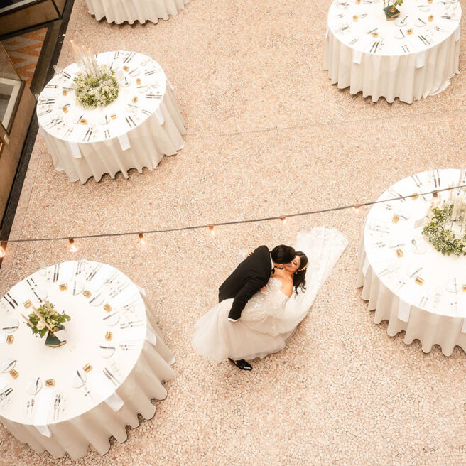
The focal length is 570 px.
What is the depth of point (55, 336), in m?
4.31
